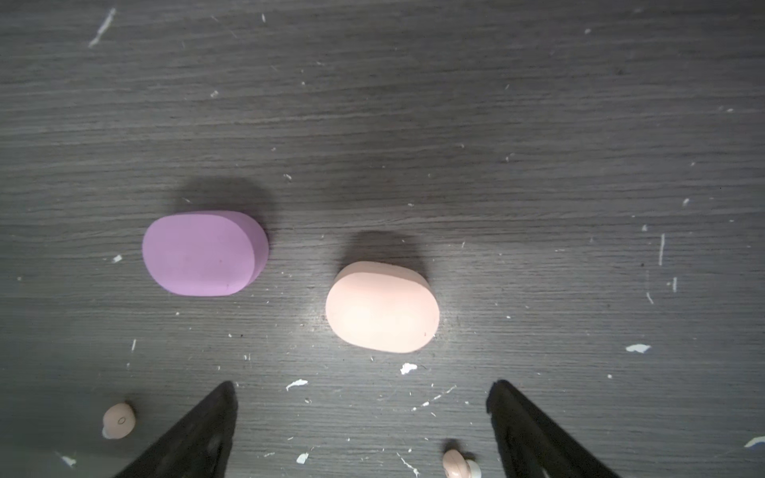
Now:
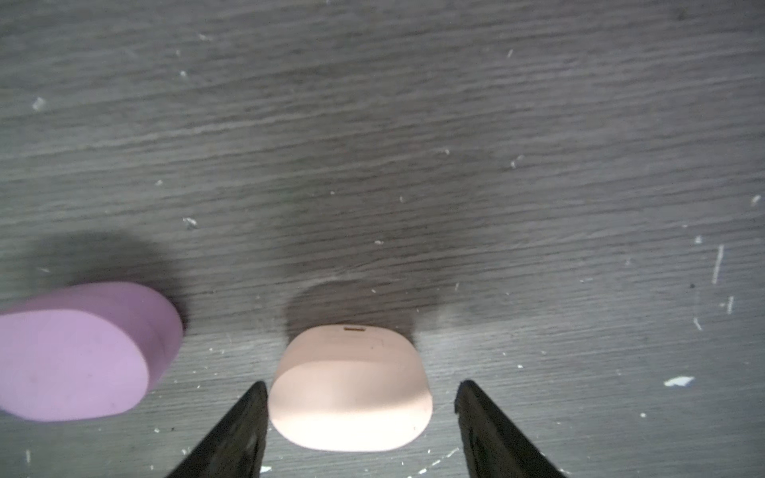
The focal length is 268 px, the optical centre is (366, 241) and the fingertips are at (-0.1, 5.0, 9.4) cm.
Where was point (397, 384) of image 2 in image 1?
[416, 297]
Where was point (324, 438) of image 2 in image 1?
[361, 336]
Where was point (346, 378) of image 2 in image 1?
[382, 287]
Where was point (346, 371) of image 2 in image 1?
[383, 282]
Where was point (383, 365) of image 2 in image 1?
[408, 281]
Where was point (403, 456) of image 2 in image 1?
[410, 386]
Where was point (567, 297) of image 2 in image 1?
[545, 262]
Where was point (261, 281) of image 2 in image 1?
[326, 225]
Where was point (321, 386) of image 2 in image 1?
[364, 291]
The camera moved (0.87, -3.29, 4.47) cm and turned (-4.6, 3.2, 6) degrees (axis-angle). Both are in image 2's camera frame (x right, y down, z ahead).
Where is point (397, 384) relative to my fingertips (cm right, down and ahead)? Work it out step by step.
In image 1: (416, 297)
Lens distortion: small
With the camera's turn undone = (416, 297) rotated by (4.6, -3.2, -6) degrees = (404, 270)
Shift in y = 270 − 384 = -114 px
Pixels from centre = 270 − 241 = 29 px
Depth = (focal length × move down − pixels from centre × move ahead) / shift = (268 × (-3.29) − 29 × 4.47) / (-114) = (-881.72 − 129.63) / (-114) = -1011.35 / (-114) = 8.9 cm
Right of the camera ≈ 1.1 cm
Down from the camera ≈ 4.5 cm
From the fingertips = (right, down, depth) − fingertips = (1.1, 4.5, 8.9) − (-0.1, 5.0, 9.4) = (1.2, -0.5, -0.5) cm
Between the fingers? yes
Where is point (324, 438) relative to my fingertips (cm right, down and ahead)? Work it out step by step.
In image 1: (361, 336)
Lens distortion: small
With the camera's turn undone = (361, 336) rotated by (4.6, -3.2, -6) degrees = (355, 313)
Shift in y = 313 − 438 = -125 px
Pixels from centre = 313 − 241 = 72 px
Depth = (focal length × move down − pixels from centre × move ahead) / shift = (268 × (-3.29) − 72 × 4.47) / (-125) = (-881.72 − 321.84) / (-125) = -1203.56 / (-125) = 9.6 cm
Right of the camera ≈ -1.5 cm
Down from the camera ≈ 6.6 cm
From the fingertips = (right, down, depth) − fingertips = (-1.5, 6.6, 9.6) − (-0.1, 5.0, 9.4) = (-1.4, 1.6, 0.2) cm
Between the fingers? maybe
